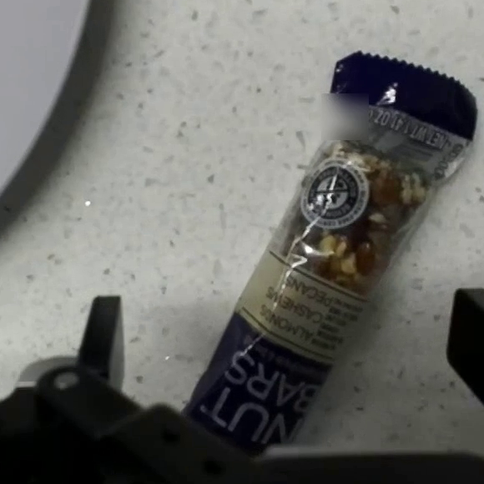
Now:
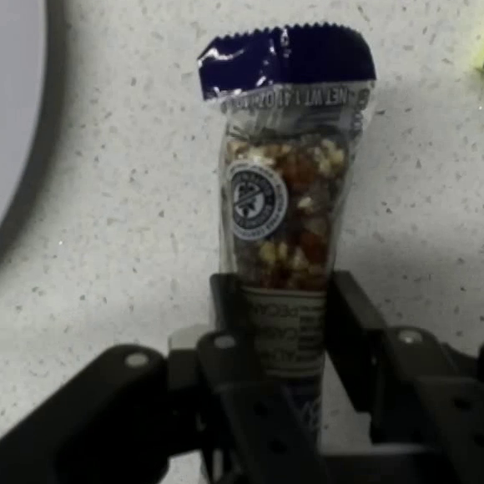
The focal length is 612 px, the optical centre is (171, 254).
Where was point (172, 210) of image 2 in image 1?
[224, 176]
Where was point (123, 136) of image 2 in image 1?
[174, 80]
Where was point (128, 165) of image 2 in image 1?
[177, 116]
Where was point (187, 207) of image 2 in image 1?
[242, 173]
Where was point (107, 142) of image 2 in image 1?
[155, 86]
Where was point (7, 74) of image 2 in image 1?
out of view
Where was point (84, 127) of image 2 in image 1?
[130, 65]
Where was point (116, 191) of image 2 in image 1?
[160, 146]
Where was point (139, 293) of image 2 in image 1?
[175, 272]
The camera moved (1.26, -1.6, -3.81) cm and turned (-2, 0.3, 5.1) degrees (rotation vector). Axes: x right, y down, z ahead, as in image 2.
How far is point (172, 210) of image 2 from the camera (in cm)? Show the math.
In image 1: (224, 176)
Lens distortion: small
With the camera's turn undone = (224, 176) rotated by (2, -0.3, -5.1) degrees = (213, 150)
Shift in y = 150 - 210 = -60 px
Pixels from centre = 150 - 254 = -104 px
Depth = (focal length * move down - pixels from centre * move ahead) / shift = (612 * (-1.6) - (-104) * (-3.81)) / (-60) = (-979.2 - 396.24) / (-60) = -1375.44 / (-60) = 22.9 cm
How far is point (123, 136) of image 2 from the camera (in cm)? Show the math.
In image 1: (174, 80)
Lens distortion: small
With the camera's turn undone = (174, 80) rotated by (2, -0.3, -5.1) degrees = (154, 57)
Shift in y = 57 - 136 = -79 px
Pixels from centre = 57 - 254 = -197 px
Depth = (focal length * move down - pixels from centre * move ahead) / shift = (612 * (-1.6) - (-197) * (-3.81)) / (-79) = (-979.2 - 750.57) / (-79) = -1729.77 / (-79) = 21.9 cm
